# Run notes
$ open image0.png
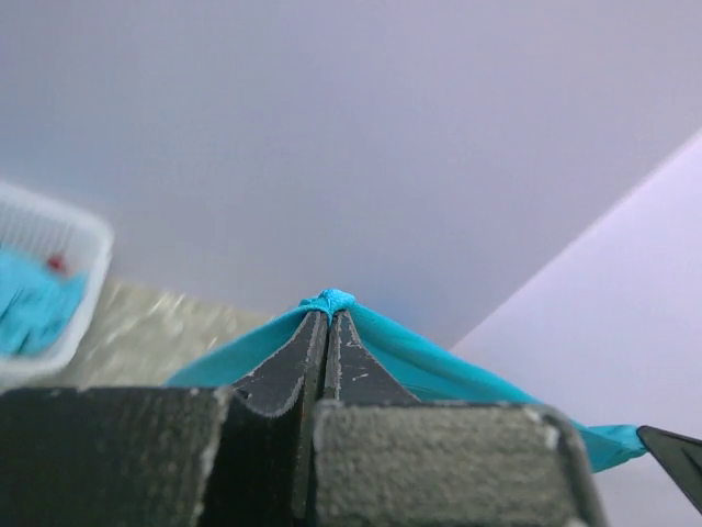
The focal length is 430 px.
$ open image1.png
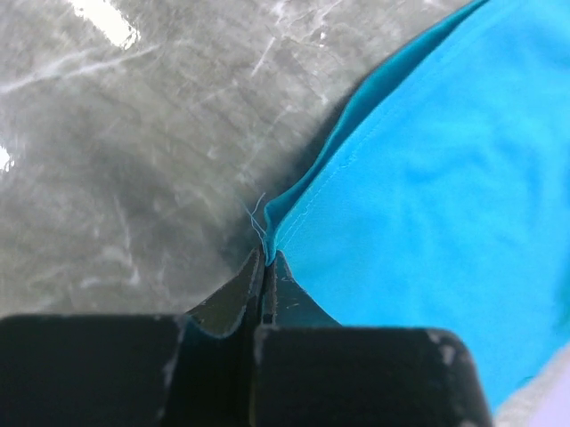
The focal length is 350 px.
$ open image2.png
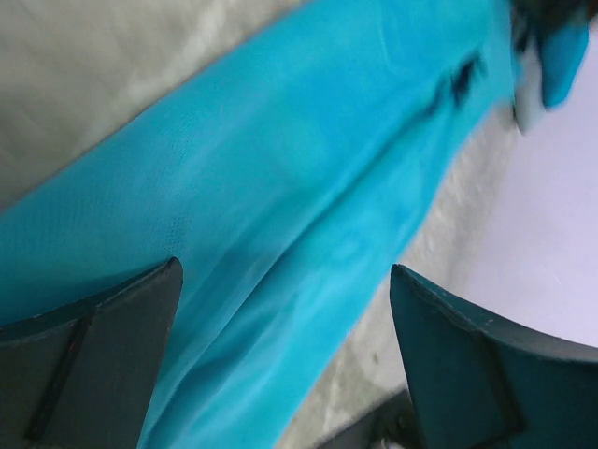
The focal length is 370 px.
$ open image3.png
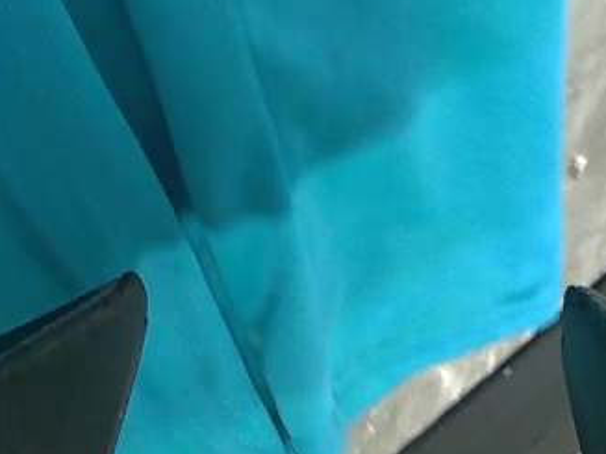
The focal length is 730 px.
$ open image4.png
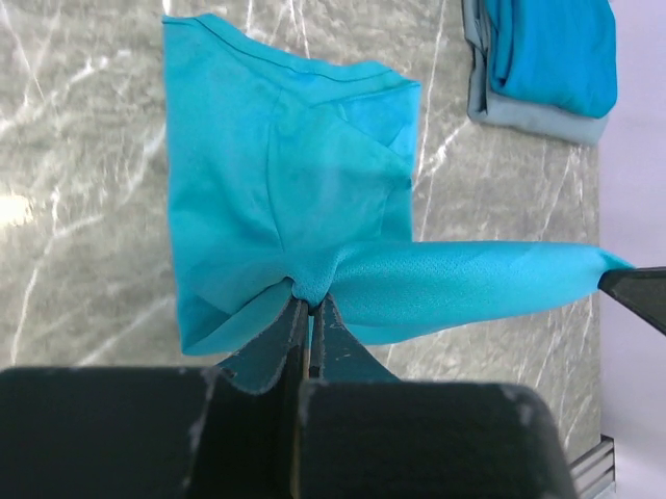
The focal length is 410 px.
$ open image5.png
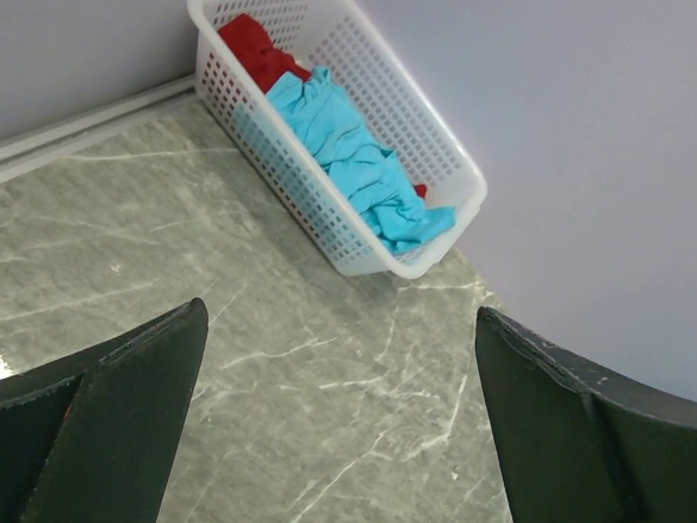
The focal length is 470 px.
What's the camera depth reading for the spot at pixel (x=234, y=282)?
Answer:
The depth at the spot at pixel (x=234, y=282) is 45.1 centimetres.
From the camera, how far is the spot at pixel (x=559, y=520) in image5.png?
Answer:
The camera is separated from the spot at pixel (x=559, y=520) in image5.png by 8.6 centimetres.
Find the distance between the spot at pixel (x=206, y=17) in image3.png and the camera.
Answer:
From the lens, the spot at pixel (x=206, y=17) in image3.png is about 13.8 centimetres away.
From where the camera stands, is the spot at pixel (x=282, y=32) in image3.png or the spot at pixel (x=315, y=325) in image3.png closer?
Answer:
Between the spot at pixel (x=282, y=32) in image3.png and the spot at pixel (x=315, y=325) in image3.png, the lens is nearest to the spot at pixel (x=282, y=32) in image3.png.
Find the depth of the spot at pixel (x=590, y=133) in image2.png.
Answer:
The z-distance from the camera to the spot at pixel (x=590, y=133) in image2.png is 68.9 centimetres.
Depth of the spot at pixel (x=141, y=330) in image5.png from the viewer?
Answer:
The z-distance from the camera to the spot at pixel (x=141, y=330) in image5.png is 11.7 centimetres.
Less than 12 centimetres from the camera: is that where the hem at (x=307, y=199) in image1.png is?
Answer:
no
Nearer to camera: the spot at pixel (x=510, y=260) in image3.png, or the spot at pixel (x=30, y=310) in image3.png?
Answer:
Between the spot at pixel (x=510, y=260) in image3.png and the spot at pixel (x=30, y=310) in image3.png, the one more in the foreground is the spot at pixel (x=30, y=310) in image3.png.
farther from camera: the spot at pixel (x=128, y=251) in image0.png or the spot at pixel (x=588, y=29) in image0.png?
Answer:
Depth comparison of the spot at pixel (x=128, y=251) in image0.png and the spot at pixel (x=588, y=29) in image0.png: the farther is the spot at pixel (x=128, y=251) in image0.png.
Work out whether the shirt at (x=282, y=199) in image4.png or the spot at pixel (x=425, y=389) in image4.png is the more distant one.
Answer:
Of the shirt at (x=282, y=199) in image4.png and the spot at pixel (x=425, y=389) in image4.png, the one sitting further away is the shirt at (x=282, y=199) in image4.png.
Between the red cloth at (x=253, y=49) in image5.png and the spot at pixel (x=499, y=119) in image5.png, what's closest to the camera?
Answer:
Of the red cloth at (x=253, y=49) in image5.png and the spot at pixel (x=499, y=119) in image5.png, nearest the camera position is the red cloth at (x=253, y=49) in image5.png.
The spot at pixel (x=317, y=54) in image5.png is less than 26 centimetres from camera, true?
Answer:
no
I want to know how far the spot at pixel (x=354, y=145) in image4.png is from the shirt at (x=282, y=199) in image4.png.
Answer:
The distance separating the spot at pixel (x=354, y=145) in image4.png and the shirt at (x=282, y=199) in image4.png is roughly 8.2 centimetres.
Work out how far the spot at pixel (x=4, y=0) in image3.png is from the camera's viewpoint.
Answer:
The camera sees the spot at pixel (x=4, y=0) in image3.png at a depth of 12.6 centimetres.
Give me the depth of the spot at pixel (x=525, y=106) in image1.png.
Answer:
The distance from the camera to the spot at pixel (x=525, y=106) in image1.png comes out to 23.7 centimetres.
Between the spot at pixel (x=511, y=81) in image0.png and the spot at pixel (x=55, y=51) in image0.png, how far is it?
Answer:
The distance separating the spot at pixel (x=55, y=51) in image0.png and the spot at pixel (x=511, y=81) in image0.png is roughly 57.2 centimetres.
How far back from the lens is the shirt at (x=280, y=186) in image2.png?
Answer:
The range from the camera to the shirt at (x=280, y=186) in image2.png is 17.9 centimetres.
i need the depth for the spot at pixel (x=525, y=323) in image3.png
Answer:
The camera is separated from the spot at pixel (x=525, y=323) in image3.png by 24.4 centimetres.
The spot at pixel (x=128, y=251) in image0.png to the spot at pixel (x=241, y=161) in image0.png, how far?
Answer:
In the real scene, the spot at pixel (x=128, y=251) in image0.png and the spot at pixel (x=241, y=161) in image0.png are separated by 24.2 centimetres, point to point.
